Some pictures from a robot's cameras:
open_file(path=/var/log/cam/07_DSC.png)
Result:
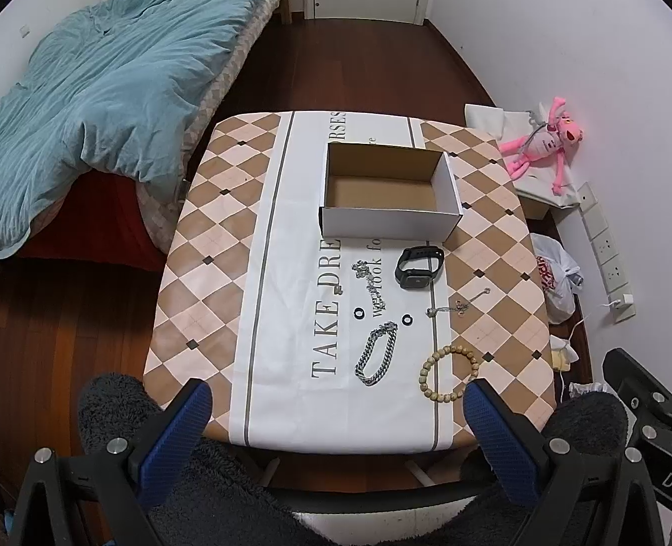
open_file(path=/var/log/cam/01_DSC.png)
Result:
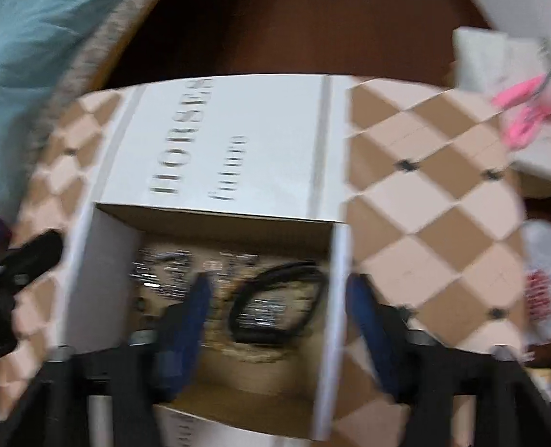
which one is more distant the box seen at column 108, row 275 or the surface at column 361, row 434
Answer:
the box seen at column 108, row 275
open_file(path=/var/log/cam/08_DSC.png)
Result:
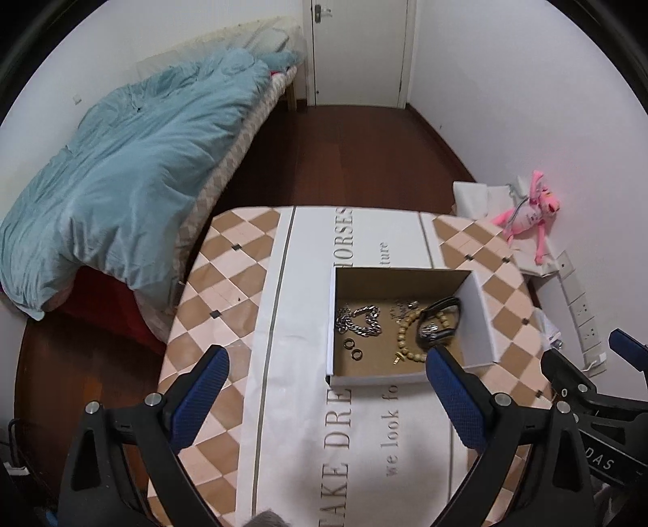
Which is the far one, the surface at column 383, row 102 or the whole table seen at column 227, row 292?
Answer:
the surface at column 383, row 102
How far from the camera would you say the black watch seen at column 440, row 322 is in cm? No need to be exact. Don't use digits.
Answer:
thirty centimetres
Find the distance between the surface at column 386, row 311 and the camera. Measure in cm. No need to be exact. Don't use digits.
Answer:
thirty-one centimetres
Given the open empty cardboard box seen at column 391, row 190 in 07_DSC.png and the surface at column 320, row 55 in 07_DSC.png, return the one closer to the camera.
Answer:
the open empty cardboard box seen at column 391, row 190 in 07_DSC.png
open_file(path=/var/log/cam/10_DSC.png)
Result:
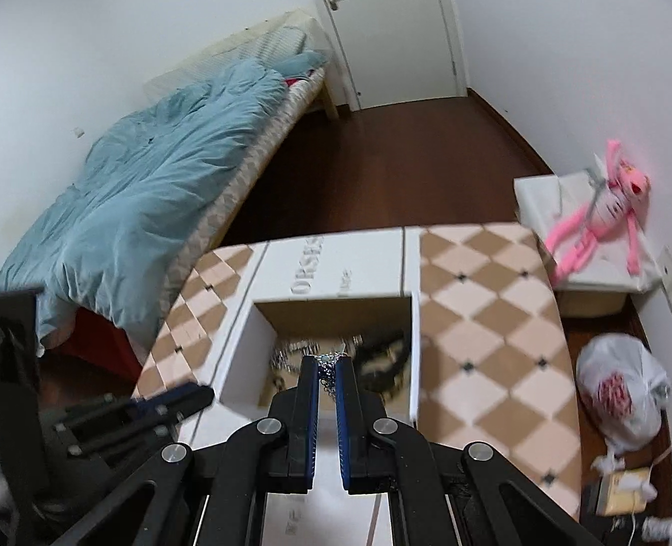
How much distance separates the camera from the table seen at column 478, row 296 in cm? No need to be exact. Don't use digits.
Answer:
thirty-three centimetres
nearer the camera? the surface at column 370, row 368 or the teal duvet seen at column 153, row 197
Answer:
the surface at column 370, row 368
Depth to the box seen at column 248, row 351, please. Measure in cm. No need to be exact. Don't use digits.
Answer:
thirty-one centimetres
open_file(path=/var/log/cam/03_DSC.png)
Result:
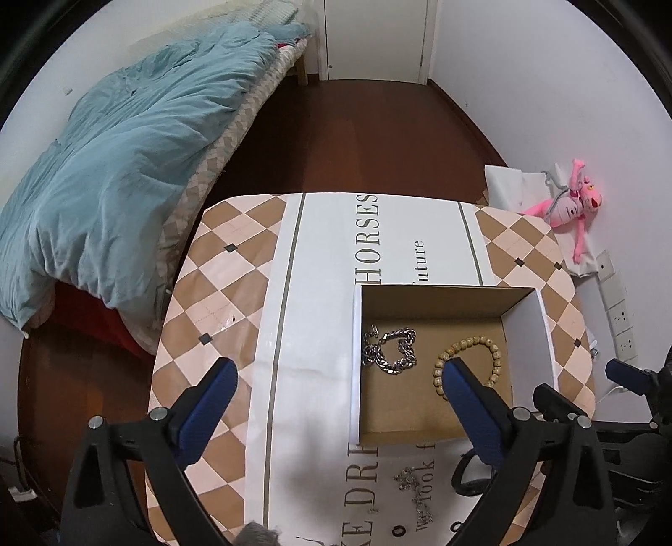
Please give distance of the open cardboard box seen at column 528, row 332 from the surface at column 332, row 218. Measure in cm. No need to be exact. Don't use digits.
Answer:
twenty-six centimetres
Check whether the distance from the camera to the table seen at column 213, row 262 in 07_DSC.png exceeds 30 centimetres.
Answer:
yes
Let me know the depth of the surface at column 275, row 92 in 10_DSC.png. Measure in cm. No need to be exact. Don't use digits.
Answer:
one hundred ten centimetres
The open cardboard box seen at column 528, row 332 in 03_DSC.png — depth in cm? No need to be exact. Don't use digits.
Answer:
twenty centimetres
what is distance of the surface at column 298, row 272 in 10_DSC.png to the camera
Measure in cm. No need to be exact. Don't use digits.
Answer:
forty-four centimetres
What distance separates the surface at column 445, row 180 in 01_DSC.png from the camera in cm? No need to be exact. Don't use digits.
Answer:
twenty-two centimetres
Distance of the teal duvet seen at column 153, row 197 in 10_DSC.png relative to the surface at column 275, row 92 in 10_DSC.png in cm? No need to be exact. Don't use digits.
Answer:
eighty-three centimetres
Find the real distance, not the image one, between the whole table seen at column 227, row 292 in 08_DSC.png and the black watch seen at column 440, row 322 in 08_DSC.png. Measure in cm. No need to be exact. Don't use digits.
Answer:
thirty centimetres
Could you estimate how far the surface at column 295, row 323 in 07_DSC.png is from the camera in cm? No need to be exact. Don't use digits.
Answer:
thirty-seven centimetres
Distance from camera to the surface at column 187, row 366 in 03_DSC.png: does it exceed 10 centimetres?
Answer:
yes
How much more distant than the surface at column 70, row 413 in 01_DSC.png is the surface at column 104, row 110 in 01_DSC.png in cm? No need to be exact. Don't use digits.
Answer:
twenty-six centimetres
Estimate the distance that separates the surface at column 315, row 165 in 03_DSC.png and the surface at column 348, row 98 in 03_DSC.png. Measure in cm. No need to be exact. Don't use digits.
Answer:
eighty-five centimetres
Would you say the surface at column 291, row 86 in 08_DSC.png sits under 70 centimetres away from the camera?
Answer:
no
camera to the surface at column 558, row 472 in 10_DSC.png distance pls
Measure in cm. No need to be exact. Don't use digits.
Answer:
eighteen centimetres
